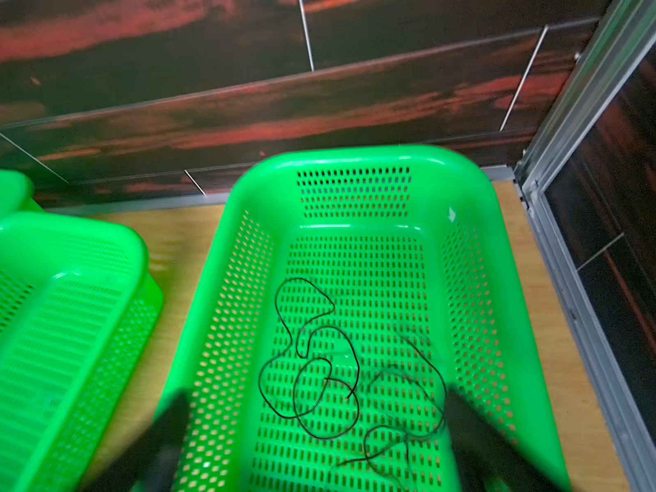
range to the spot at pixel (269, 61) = 28.2 cm
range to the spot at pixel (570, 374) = 26.6 cm
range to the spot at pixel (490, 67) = 28.5 cm
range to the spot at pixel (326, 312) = 31.5 cm
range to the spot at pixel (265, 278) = 32.4 cm
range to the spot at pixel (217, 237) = 27.3 cm
